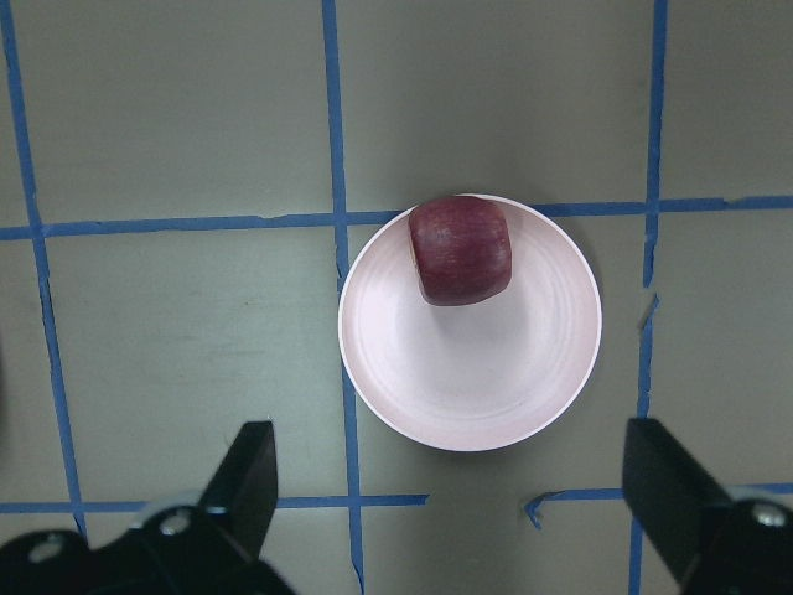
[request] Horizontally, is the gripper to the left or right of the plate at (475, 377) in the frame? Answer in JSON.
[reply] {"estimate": "left"}
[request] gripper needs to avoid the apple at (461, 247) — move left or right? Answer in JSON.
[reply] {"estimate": "left"}
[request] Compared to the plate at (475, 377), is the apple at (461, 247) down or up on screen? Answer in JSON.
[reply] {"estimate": "up"}
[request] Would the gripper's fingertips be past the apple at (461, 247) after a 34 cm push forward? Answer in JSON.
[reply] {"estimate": true}
